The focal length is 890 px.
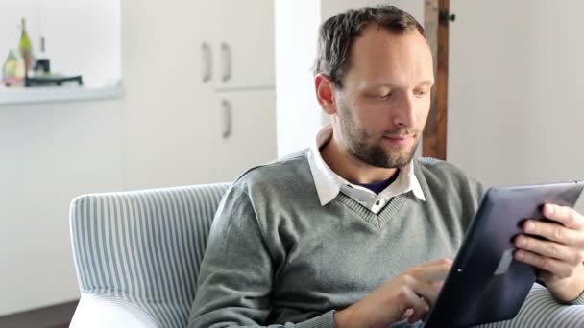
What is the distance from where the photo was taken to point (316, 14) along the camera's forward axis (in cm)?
244

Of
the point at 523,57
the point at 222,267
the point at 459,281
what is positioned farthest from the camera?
the point at 523,57

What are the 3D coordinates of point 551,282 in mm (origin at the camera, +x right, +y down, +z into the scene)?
(430, 196, 1469)

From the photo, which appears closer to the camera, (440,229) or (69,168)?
(440,229)

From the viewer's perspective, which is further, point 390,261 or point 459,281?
point 390,261

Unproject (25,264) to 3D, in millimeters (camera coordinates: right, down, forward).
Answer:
(-993, 374, 3305)

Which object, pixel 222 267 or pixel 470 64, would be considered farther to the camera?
pixel 470 64

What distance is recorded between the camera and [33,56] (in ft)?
10.9

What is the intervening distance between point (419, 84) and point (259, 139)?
2.41 m

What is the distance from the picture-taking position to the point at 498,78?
2.98 m

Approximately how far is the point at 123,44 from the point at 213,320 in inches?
85.7

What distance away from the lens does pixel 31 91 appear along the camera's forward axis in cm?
313

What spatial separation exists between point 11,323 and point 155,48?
1.19m

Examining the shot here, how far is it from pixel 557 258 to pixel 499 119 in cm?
169

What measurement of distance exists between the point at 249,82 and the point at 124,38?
0.61 metres

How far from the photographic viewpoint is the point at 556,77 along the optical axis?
2818 mm

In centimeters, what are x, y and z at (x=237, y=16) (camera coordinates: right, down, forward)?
(-23, -62, 371)

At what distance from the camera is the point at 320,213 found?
156cm

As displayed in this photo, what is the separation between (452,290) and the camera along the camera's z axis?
4.18 ft

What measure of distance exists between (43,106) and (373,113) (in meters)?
2.04

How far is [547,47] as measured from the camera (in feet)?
9.30

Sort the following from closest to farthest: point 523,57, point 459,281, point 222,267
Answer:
point 459,281
point 222,267
point 523,57

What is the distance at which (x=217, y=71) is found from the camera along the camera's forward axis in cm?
370
